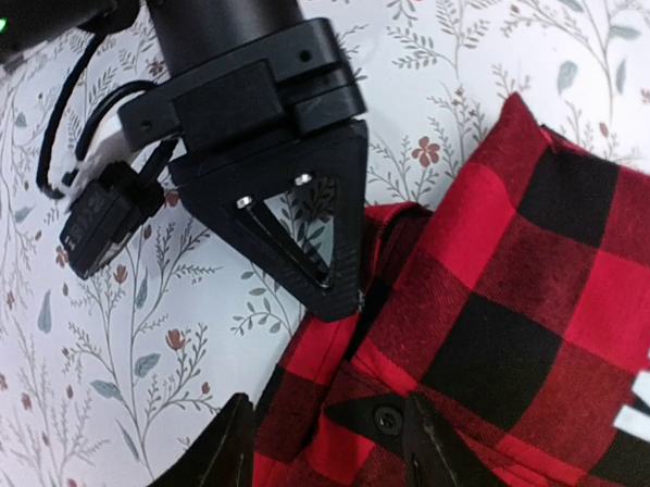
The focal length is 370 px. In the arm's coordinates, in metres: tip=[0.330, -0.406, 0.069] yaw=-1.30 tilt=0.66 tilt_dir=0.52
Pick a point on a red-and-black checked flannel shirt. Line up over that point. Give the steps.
Red-and-black checked flannel shirt: at (517, 301)
Going straight down, the gripper lands at: (349, 377)
Gap right in the picture ≈ 0.063 m
Gap up in the picture ≈ 0.027 m
Picture right, in the arm's axes = (cos(yaw), sin(yaw)) = (cos(-1.30), sin(-1.30)) = (0.267, -0.964)
Picture up, in the arm's axes = (-sin(yaw), cos(yaw)) = (0.964, 0.267)
Move = gap right * picture right + gap up * picture up = 0.063 * (0.267, -0.964) + 0.027 * (0.964, 0.267) = (0.043, -0.054) m
Goal = tip + move = (0.330, -0.406) + (0.043, -0.054) = (0.373, -0.460) m
Distance to move = sqrt(0.043^2 + (-0.054)^2) = 0.069 m
Lined up already (within 0.02 m)? 0.069 >= 0.02, so no
